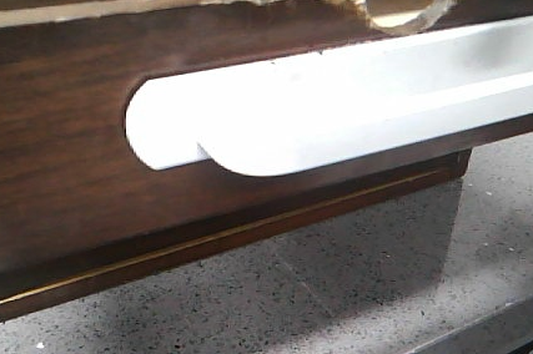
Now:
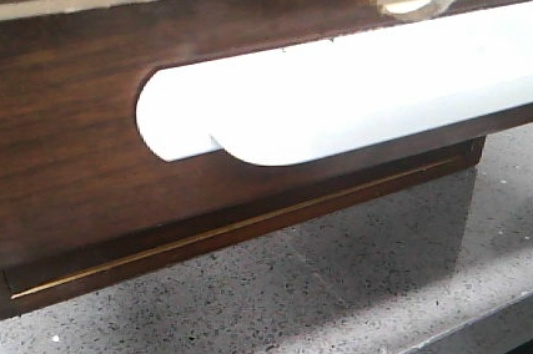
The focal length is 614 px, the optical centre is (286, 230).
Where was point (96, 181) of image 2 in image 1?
[84, 189]
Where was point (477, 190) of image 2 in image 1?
[463, 201]
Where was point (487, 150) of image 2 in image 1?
[473, 161]
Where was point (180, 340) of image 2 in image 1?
[165, 348]
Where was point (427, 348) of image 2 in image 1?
out of view
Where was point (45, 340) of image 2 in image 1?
[29, 347]
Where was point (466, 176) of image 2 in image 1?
[452, 187]
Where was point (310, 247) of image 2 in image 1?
[297, 256]
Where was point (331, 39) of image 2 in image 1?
[320, 52]
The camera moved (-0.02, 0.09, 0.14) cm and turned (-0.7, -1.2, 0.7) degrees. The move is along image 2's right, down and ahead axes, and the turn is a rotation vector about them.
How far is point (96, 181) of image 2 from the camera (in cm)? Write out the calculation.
Same point in image 1: (84, 189)
Lens distortion: small
Corrected for the turn = (84, 189) rotated by (0.7, 1.2, -0.7) degrees = (97, 184)
Parallax in y = 184 - 181 = 3 px, too small to triangulate
Estimated depth ≈ 20.0 cm
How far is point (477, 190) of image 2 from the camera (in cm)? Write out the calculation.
Same point in image 1: (463, 201)
Lens distortion: small
Corrected for the turn = (463, 201) rotated by (0.7, 1.2, -0.7) degrees = (477, 191)
Parallax in y = 191 - 190 = 1 px, too small to triangulate
Estimated depth ≈ 46.4 cm
